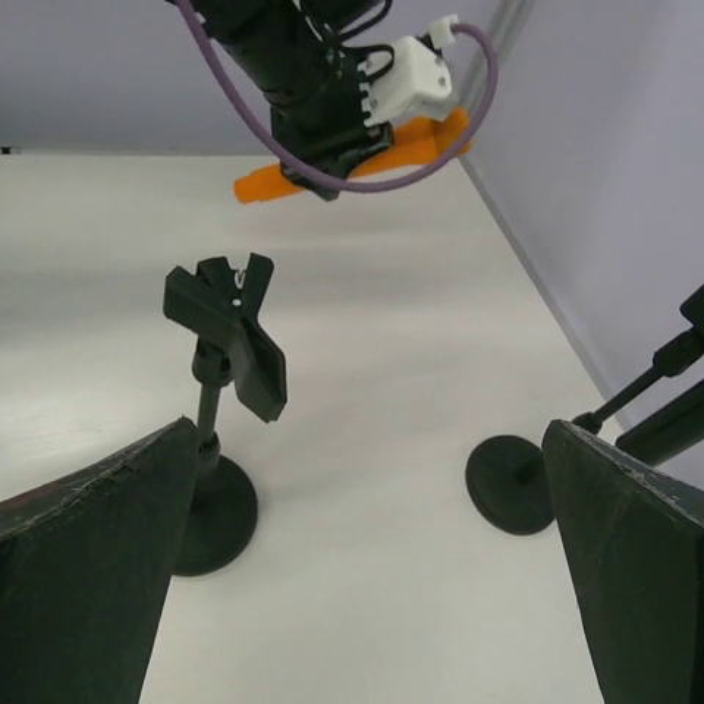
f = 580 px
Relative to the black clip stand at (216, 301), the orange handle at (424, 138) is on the right in the image.
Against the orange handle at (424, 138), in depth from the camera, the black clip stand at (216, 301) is closer.
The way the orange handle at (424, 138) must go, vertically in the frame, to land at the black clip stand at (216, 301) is down.
